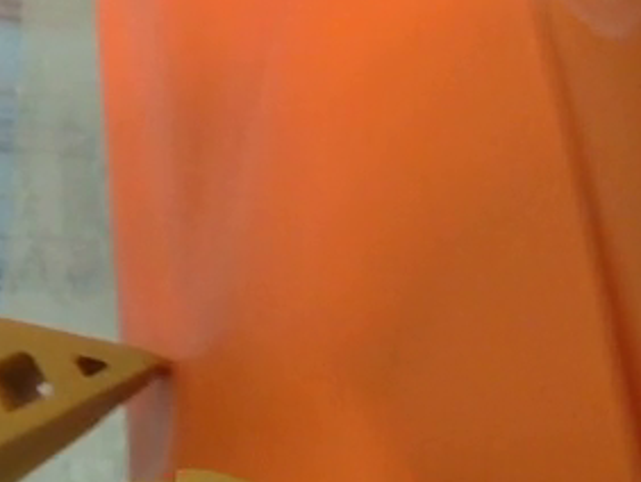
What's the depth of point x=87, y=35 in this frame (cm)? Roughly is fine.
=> 49
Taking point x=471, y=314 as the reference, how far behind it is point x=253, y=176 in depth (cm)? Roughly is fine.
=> 4
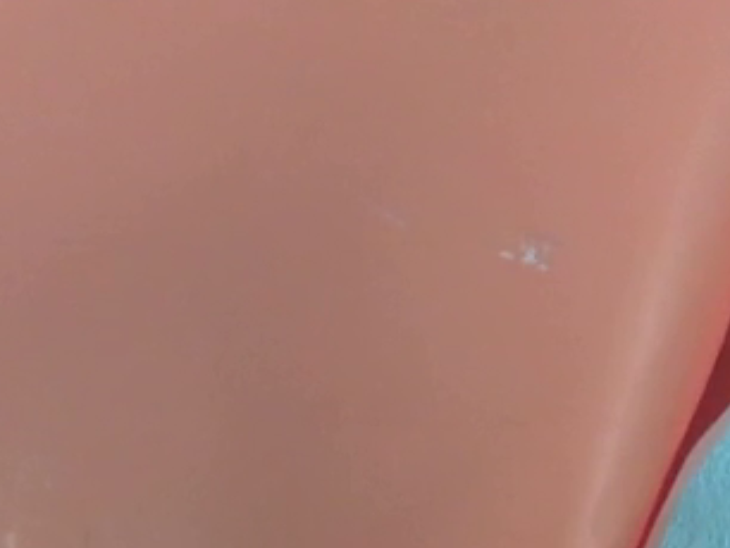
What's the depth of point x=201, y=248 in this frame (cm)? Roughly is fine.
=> 9
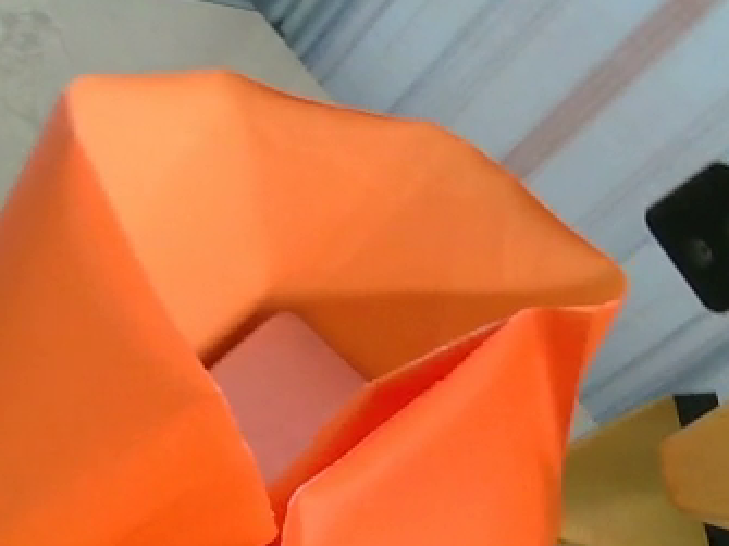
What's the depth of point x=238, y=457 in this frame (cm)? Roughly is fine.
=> 10
